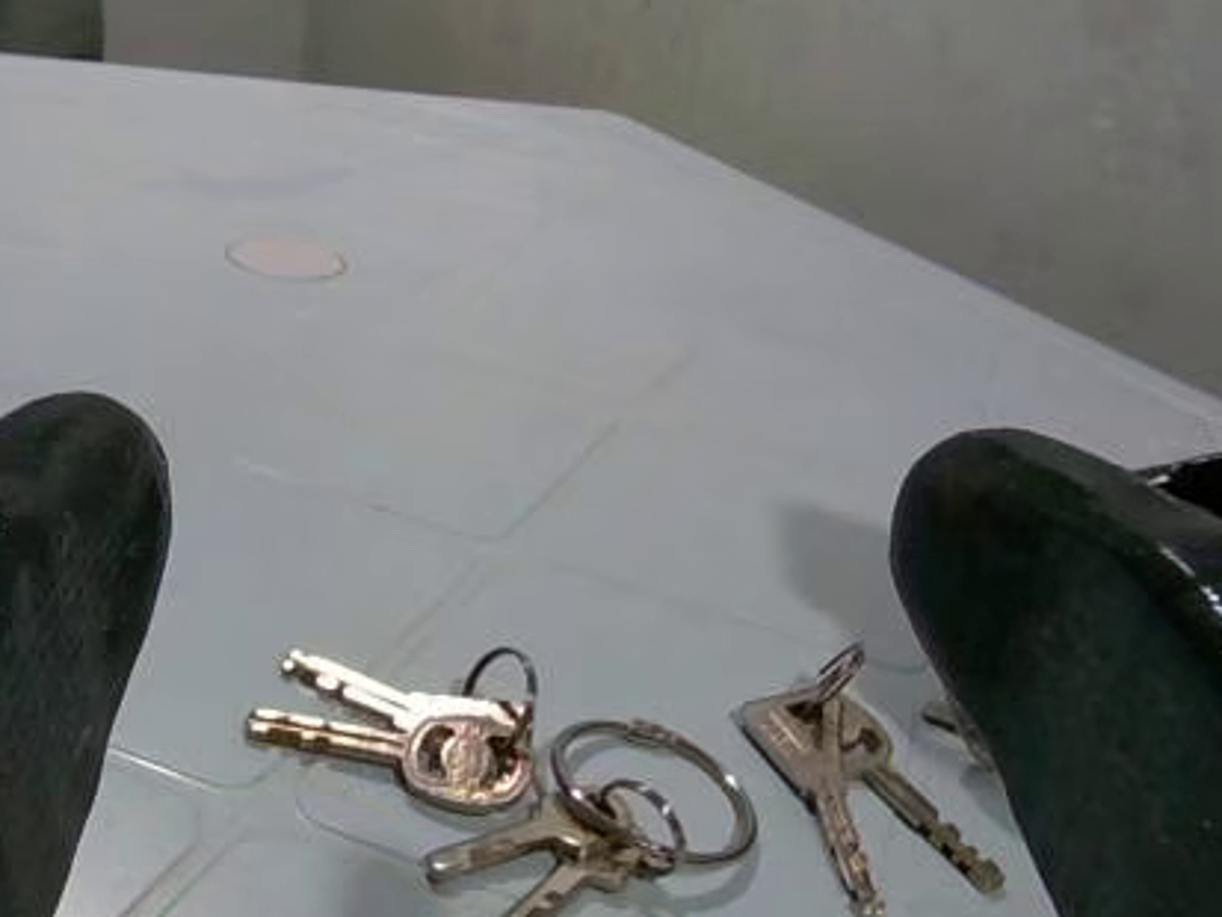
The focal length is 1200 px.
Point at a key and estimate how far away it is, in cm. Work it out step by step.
Pixel: (868, 746)
Edge pixels: (846, 726), (984, 892)
Size in pixels = √((984 - 846)² + (892 - 726)²) = 216 px
Actual size ≈ 4.3 cm
Distance = focal length × actual size / size in pixels = 1200 × 4.3 / 216 = 23.9 cm
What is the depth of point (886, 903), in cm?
21.7
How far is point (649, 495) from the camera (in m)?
0.35
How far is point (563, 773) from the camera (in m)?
0.23
